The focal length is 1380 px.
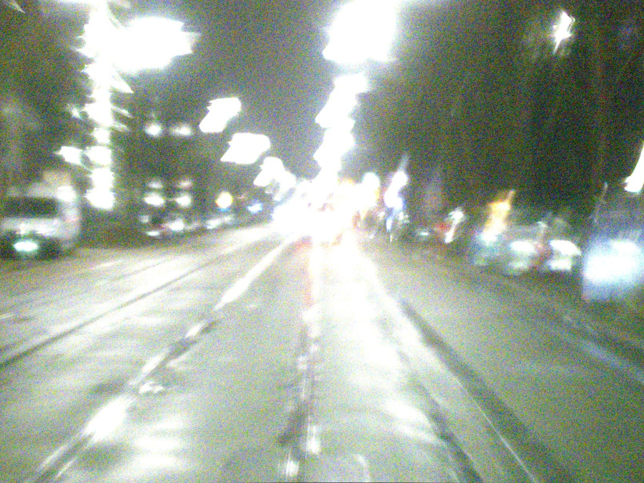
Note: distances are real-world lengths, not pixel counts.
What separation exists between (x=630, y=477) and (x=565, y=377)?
16.3ft

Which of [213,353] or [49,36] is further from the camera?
[49,36]

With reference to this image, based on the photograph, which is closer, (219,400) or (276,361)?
(219,400)

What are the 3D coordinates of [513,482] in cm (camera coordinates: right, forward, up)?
(112, 803, -140)

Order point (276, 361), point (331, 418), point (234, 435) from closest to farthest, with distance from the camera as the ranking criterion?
1. point (234, 435)
2. point (331, 418)
3. point (276, 361)

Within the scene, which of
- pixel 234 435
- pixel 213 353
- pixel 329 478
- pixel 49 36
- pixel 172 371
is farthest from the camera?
pixel 49 36

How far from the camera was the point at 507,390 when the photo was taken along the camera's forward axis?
39.2 feet

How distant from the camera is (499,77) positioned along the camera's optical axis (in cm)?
4865

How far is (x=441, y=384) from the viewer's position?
1195 centimetres

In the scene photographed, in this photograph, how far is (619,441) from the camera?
9.37m

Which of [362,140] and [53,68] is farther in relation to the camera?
[362,140]

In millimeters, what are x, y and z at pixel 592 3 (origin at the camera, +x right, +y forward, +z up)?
(6211, 31533, 5417)

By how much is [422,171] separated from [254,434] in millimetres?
65309

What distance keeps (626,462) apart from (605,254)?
15652mm

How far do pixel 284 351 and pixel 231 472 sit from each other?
654cm

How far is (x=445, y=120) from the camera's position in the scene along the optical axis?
73.7m

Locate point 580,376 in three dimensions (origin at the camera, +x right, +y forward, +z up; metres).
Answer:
(2.48, 13.22, -1.29)

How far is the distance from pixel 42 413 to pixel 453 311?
35.4 feet

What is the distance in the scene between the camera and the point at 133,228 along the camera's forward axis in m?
66.7

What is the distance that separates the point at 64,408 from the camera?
10.6 m

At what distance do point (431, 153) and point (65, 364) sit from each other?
61.4m

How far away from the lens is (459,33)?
45088mm

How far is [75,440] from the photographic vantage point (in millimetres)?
9363
